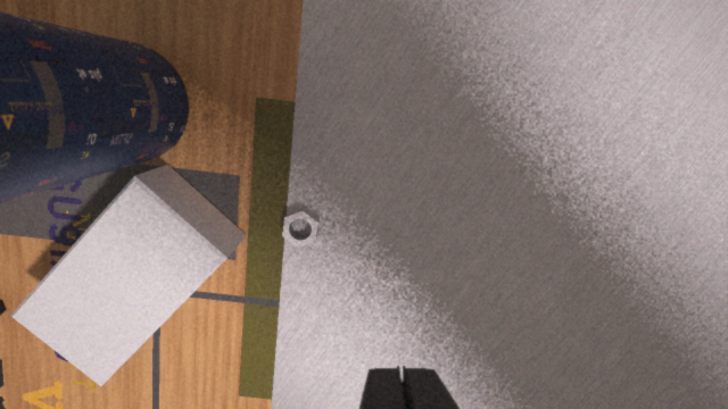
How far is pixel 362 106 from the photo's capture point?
0.211 m

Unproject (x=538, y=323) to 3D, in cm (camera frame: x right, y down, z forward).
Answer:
(9.0, 6.1, 23.5)

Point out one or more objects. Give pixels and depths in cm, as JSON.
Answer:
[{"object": "nut", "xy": [292, 234], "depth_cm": 22.0}, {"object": "can", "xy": [80, 106], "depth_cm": 12.9}, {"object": "block", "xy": [129, 273], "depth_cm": 19.4}]

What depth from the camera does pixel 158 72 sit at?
0.604 feet

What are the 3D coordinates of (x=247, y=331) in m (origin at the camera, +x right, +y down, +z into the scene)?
(-0.061, 0.066, 0.238)

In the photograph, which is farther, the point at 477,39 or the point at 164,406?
the point at 164,406

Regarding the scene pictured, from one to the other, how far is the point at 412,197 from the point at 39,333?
0.178 meters

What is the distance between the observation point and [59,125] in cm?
12.1

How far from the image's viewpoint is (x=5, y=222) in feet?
0.739

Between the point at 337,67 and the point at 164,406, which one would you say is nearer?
the point at 337,67

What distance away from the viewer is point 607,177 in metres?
0.218

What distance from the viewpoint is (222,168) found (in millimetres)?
218

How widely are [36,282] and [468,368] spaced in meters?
0.227

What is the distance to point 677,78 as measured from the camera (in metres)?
0.207

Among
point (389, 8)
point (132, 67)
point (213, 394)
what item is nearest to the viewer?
point (132, 67)

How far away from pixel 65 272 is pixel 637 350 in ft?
0.913

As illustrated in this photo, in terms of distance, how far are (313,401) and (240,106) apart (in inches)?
6.30

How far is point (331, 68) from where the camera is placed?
207 millimetres
